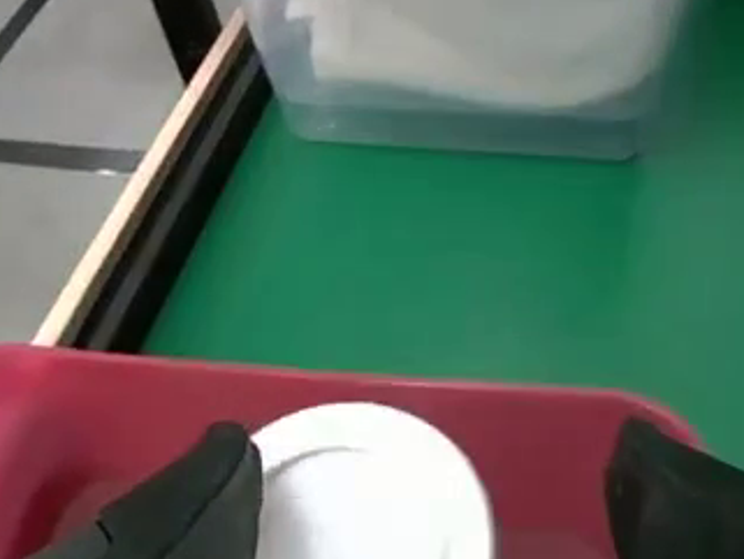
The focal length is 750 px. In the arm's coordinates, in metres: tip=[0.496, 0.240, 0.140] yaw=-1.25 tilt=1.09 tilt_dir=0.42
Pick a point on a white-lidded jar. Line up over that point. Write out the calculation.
White-lidded jar: pixel (367, 530)
Where the gripper would land: (431, 460)
Gap right in the picture ≈ -0.009 m
Gap up in the picture ≈ -0.012 m
Picture right, in the arm's axes = (cos(yaw), sin(yaw)) = (cos(-1.25), sin(-1.25)) = (0.315, -0.949)
Picture up, in the arm's axes = (-sin(yaw), cos(yaw)) = (0.949, 0.315)
Move = gap right * picture right + gap up * picture up = -0.009 * (0.315, -0.949) + (-0.012) * (0.949, 0.315) = (-0.014, 0.005) m
New position = tip + move = (0.496, 0.240) + (-0.014, 0.005) = (0.482, 0.245) m
Distance to move = sqrt((-0.014)^2 + 0.005^2) = 0.015 m
Lined up already (within 0.02 m)? 0.015 < 0.02, so yes
